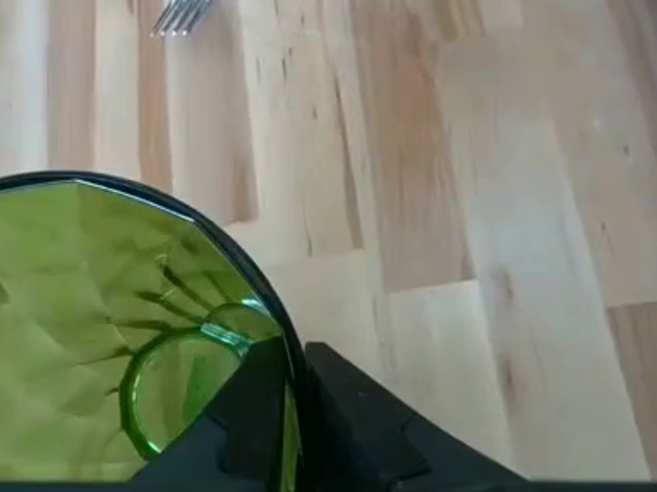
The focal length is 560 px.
d(the spot at 6,198, the spot at 642,72) (mm): 262
camera depth of the spot at 342,456 (mm): 75
the spot at 337,436/the spot at 6,198 closer to camera: spot at 337,436
the spot at 337,436 to the spot at 28,340 straight line (mm): 85
depth to the spot at 373,127 (mm): 274
farthest of the spot at 28,340 and the spot at 642,72: spot at 642,72
